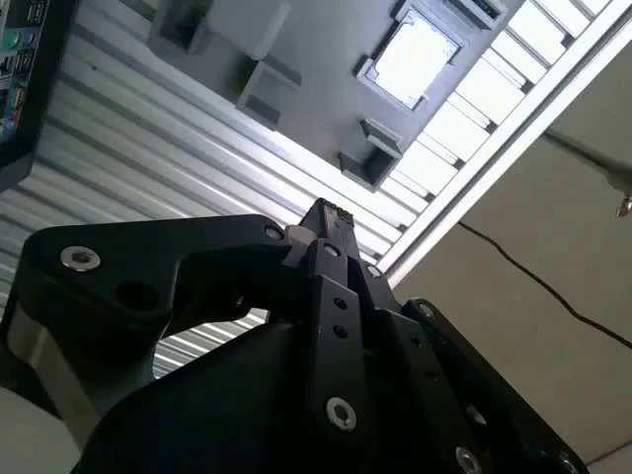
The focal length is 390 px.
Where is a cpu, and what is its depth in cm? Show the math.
Position in the image: (414, 61)
Endpoints: (389, 42), (434, 77)
Apparent span = √((434 − 389)² + (77 − 42)²) = 57 px
True span ≈ 4.3 cm
Distance from the camera = focal length × true span ÷ apparent span = 390 × 4.3 ÷ 57 = 29.4 cm
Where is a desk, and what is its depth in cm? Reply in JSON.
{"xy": [149, 189], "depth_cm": 35.7}
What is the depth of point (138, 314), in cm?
6.7
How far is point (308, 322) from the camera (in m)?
0.084
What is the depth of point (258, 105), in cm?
30.0
